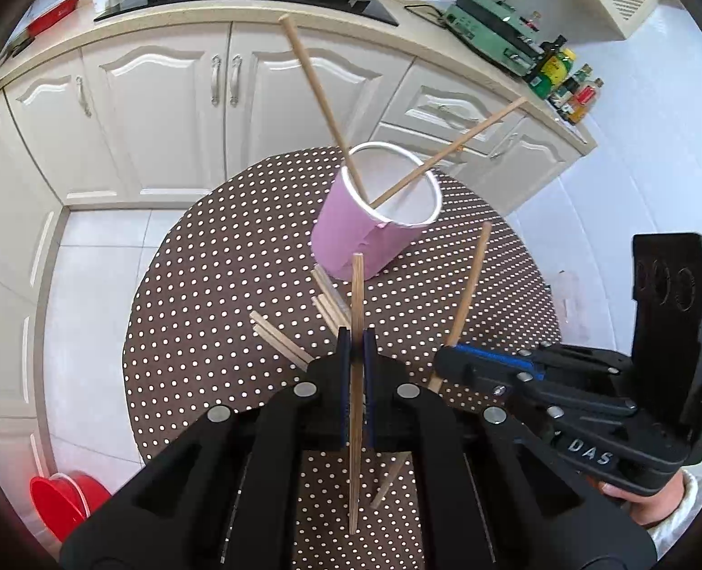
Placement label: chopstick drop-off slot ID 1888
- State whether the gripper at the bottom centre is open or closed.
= Closed on thin sticks
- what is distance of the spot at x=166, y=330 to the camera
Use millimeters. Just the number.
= 196
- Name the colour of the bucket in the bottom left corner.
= The bucket is red.
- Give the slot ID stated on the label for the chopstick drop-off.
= The slot ID is 1888.
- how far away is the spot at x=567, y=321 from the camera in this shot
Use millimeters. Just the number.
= 720
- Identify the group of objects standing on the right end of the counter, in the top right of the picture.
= They are bottles.
